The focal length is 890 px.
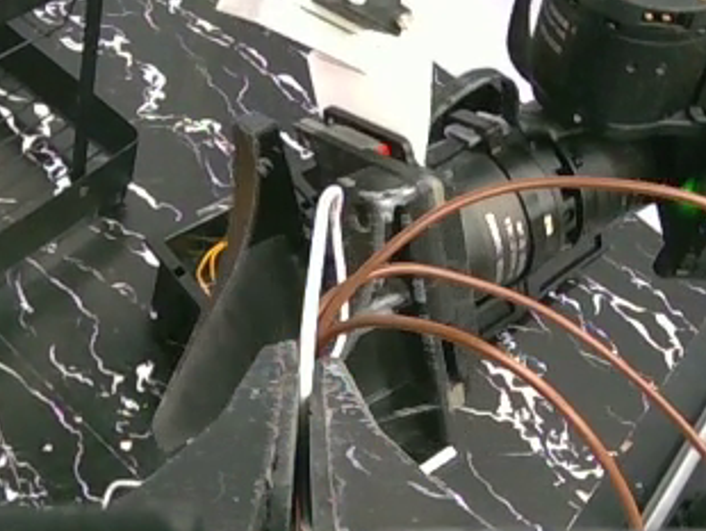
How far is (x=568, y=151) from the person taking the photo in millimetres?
306

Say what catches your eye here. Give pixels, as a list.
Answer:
- white strand (326, 240)

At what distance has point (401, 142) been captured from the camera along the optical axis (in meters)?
0.264

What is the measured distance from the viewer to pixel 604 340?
2.449 feet

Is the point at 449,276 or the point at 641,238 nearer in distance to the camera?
the point at 449,276

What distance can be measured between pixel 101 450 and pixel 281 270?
12.58 inches

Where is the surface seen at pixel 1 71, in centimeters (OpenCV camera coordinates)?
(-29.4, -16.2, 72.9)

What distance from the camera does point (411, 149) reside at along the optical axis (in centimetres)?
26.5

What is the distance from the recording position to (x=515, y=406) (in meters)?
0.682

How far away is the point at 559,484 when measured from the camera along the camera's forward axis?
65.2 centimetres

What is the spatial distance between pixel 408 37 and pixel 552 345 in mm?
511

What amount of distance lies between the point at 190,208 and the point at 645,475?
0.412 m

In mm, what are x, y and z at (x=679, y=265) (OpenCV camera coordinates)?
(119, 0, 326)

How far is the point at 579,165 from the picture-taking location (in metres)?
0.306

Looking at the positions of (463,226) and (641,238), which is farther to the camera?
(641,238)

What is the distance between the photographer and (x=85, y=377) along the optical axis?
0.593 m

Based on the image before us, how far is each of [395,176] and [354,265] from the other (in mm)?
28
